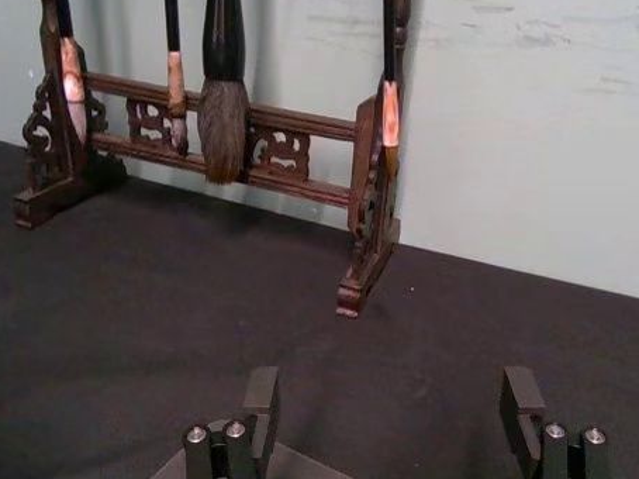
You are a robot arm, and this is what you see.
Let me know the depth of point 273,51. Approximately 0.395 metres.
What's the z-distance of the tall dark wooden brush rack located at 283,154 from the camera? Approximately 0.368 metres.
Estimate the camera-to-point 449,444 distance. Approximately 0.261 metres.
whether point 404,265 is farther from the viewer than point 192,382 Yes.
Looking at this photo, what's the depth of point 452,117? Approximately 0.361 metres.
